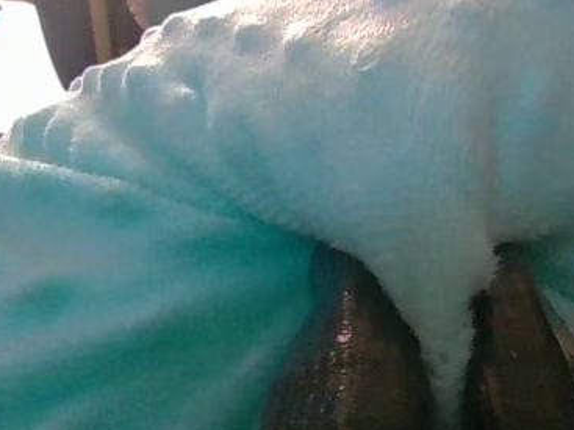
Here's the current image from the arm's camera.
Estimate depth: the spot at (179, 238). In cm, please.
Somewhere near 9.7 centimetres.
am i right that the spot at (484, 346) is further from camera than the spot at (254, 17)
nope
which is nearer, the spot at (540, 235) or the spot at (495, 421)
The spot at (495, 421) is closest.
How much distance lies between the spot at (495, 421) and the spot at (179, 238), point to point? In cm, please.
It comes to 5.5 centimetres.
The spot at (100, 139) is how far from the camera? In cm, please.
Looks like 11.6 centimetres.
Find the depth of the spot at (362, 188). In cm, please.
Looks like 7.3 centimetres.
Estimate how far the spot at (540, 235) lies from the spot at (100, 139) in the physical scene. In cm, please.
They're about 7.6 centimetres apart.
